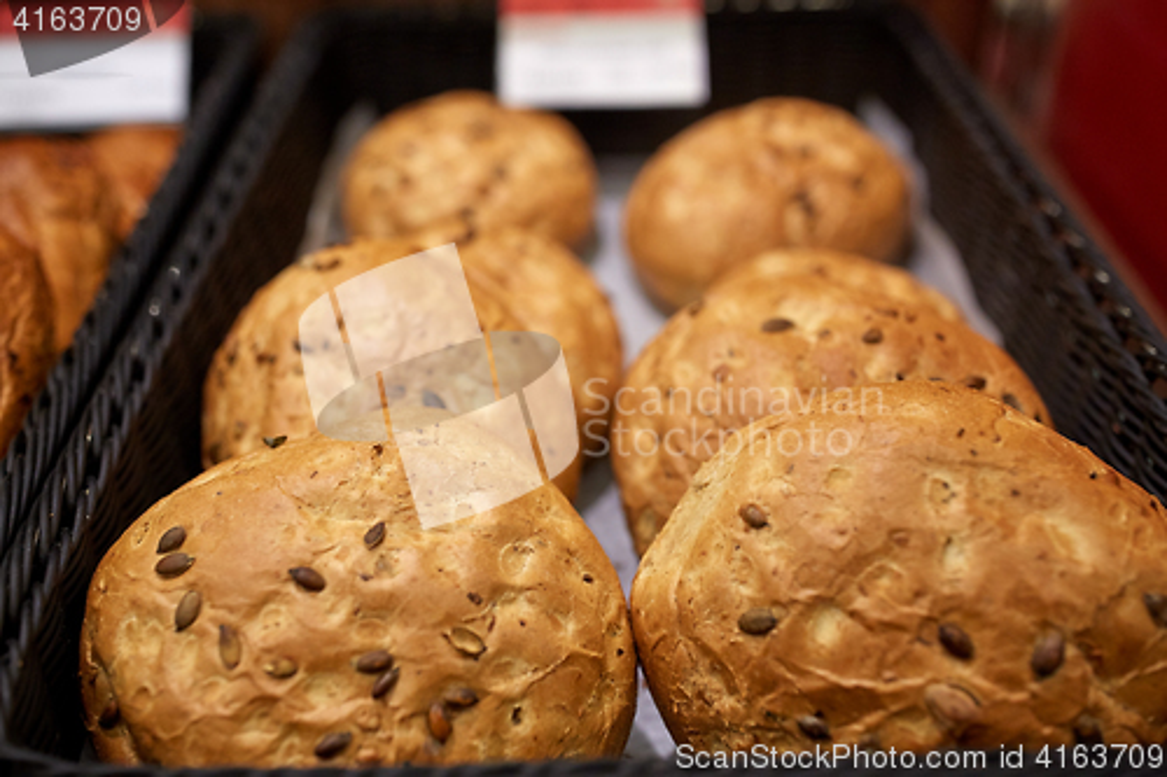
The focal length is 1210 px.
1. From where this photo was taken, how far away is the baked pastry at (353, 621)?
27.5 cm.
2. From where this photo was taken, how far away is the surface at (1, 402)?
34.8 cm.
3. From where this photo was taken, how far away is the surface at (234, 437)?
36.5 cm.
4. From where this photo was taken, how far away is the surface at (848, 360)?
34.3 cm.
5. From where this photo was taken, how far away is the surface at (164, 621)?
27.9 cm.
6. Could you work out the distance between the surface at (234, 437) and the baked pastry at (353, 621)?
11.0 cm.
